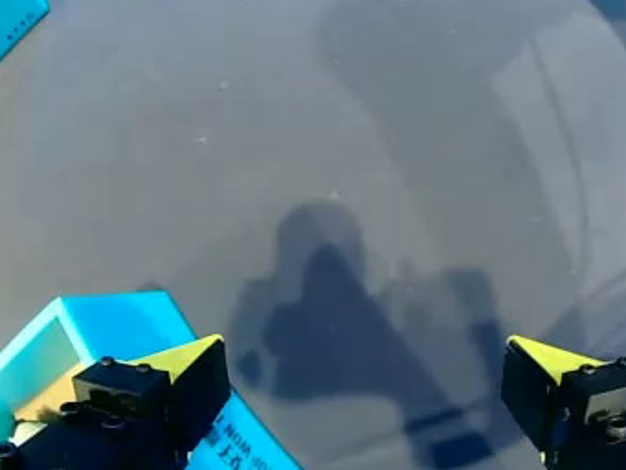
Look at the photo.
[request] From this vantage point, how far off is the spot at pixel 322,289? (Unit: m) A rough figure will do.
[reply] 0.32 metres or so.
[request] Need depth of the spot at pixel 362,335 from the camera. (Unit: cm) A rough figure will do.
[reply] About 31 centimetres.
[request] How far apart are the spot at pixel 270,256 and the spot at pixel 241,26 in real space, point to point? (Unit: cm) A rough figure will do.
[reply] Roughly 23 centimetres in a straight line.
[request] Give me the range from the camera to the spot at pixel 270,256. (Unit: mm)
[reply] 322 millimetres.
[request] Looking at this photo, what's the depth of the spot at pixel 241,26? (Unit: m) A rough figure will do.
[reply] Around 0.34 metres.
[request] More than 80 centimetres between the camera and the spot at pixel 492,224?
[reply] no
